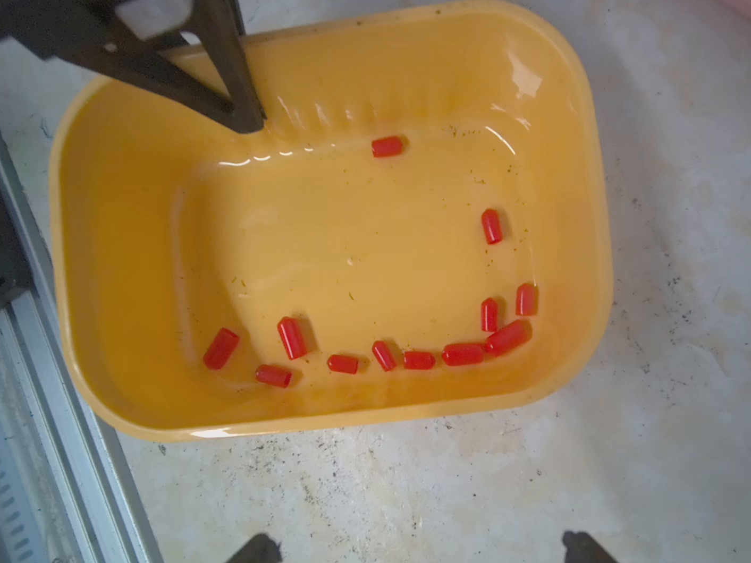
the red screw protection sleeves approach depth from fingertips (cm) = 13
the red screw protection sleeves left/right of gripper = right
